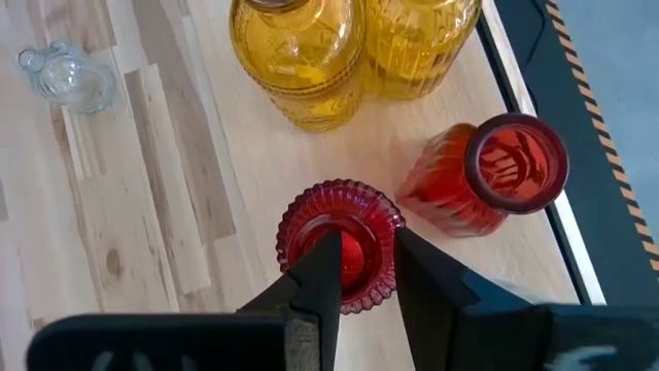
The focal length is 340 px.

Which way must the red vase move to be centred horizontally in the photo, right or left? left
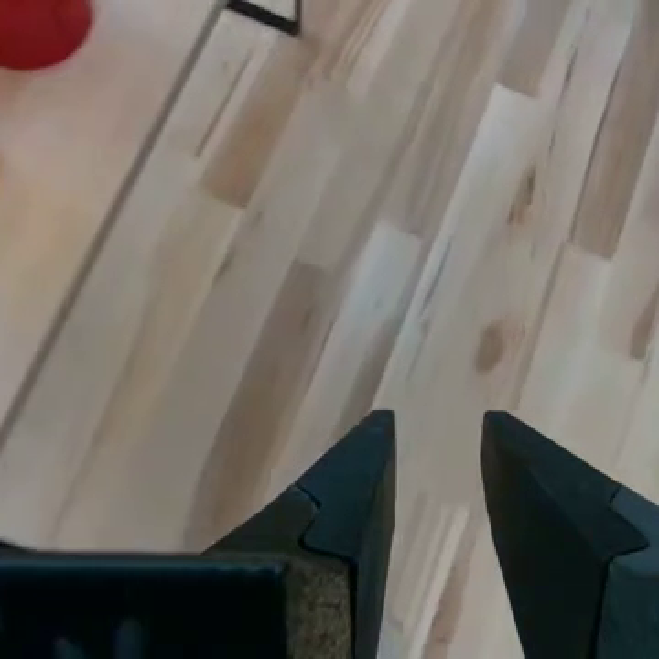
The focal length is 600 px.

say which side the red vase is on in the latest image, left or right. left
